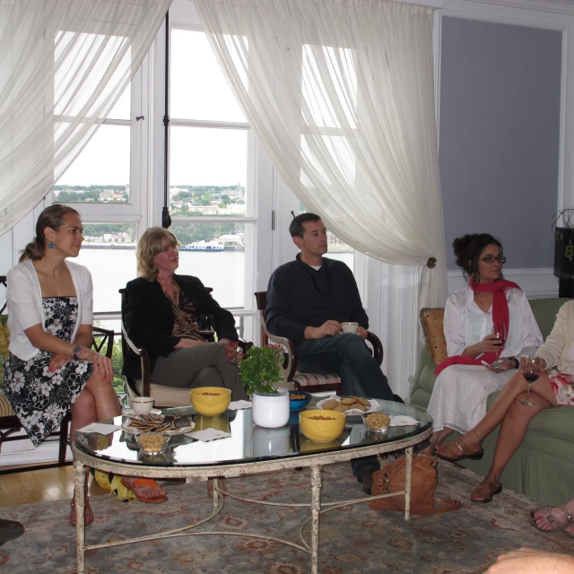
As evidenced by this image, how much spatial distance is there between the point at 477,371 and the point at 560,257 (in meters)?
1.48

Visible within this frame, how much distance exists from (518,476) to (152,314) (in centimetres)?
200

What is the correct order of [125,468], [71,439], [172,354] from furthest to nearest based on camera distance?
[172,354] > [71,439] > [125,468]

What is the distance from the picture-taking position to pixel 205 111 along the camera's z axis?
448cm

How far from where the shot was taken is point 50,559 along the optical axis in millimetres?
2793

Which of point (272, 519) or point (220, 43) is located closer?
point (272, 519)

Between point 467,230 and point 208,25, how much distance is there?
2.14m

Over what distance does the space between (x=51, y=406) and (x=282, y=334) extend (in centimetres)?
135

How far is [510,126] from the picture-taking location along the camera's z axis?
5086mm

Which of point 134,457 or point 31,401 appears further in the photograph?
point 31,401

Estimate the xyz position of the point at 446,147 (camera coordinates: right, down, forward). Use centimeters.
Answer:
(104, -91, 492)

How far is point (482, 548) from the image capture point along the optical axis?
293 centimetres

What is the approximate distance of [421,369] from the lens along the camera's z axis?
437cm

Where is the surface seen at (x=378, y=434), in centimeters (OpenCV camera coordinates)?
(34, 55, 282)

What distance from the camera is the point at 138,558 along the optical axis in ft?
9.21

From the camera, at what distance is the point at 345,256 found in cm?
493

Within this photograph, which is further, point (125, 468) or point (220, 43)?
point (220, 43)

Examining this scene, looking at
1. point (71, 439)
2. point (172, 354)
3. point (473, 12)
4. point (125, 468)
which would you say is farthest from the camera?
point (473, 12)

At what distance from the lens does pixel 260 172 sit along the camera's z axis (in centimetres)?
462

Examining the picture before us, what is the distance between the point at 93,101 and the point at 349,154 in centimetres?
154

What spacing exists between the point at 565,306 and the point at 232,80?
2.17 meters

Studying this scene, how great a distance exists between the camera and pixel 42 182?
154 inches

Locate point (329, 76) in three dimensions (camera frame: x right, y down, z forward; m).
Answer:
(0.25, -1.25, 4.47)
